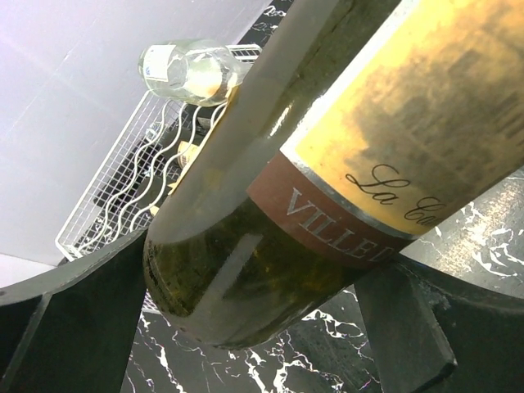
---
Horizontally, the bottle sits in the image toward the right.
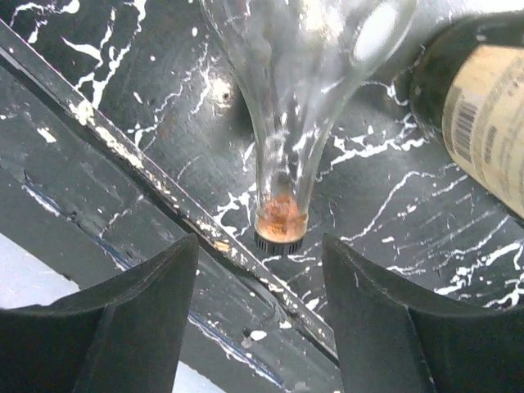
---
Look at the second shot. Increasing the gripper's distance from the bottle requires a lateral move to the left.
